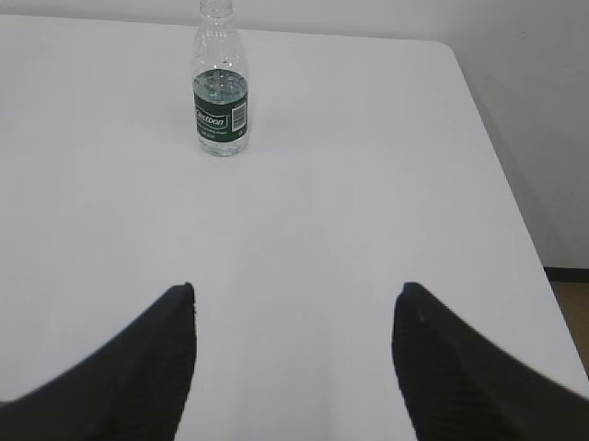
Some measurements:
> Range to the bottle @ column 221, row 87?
Maybe 44.3 cm.
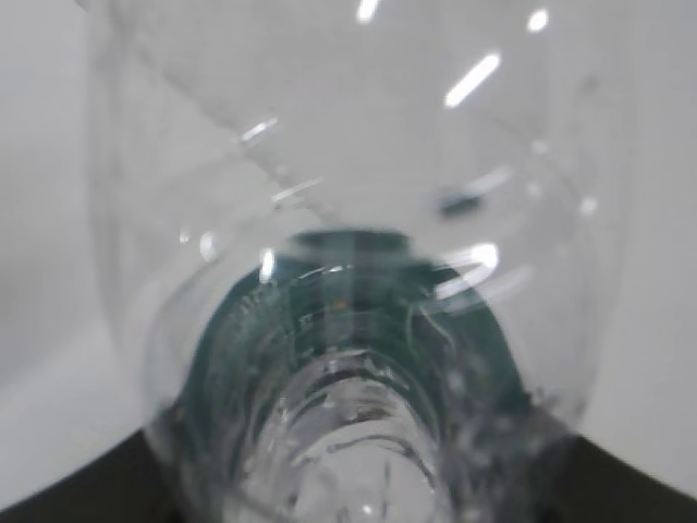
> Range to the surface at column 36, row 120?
Maybe 40.4 cm.
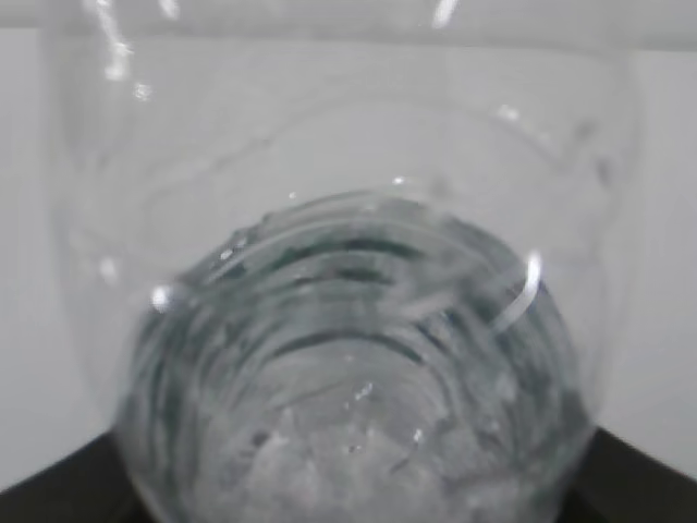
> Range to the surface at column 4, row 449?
Maybe 16.3 cm.
